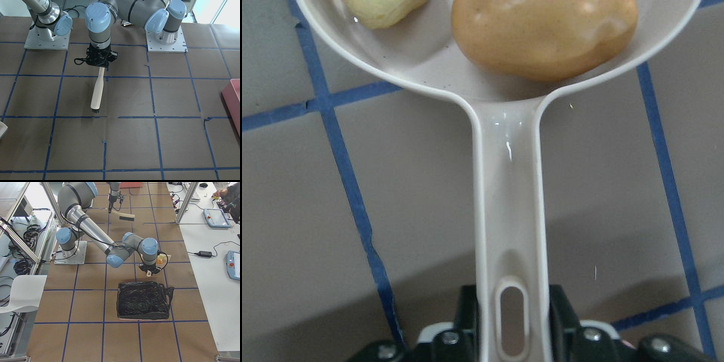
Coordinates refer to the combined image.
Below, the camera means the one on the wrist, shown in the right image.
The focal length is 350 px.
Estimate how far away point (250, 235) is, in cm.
26.8
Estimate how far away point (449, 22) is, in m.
0.225
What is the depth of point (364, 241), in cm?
27.3
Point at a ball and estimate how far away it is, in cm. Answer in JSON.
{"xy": [544, 33], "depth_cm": 19.2}
